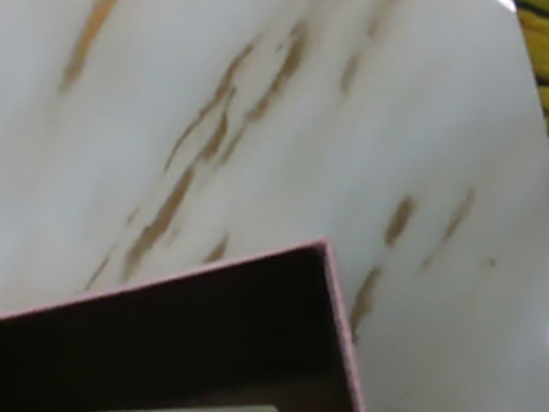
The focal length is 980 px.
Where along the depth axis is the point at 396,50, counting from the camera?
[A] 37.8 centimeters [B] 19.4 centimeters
A
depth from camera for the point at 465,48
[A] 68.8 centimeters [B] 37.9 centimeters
B
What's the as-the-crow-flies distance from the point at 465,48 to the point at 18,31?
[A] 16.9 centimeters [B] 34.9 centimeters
A
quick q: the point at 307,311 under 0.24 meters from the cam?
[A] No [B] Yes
A
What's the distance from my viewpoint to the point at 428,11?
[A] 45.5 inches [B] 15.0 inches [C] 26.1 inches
B
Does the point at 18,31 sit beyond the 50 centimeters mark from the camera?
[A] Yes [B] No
B
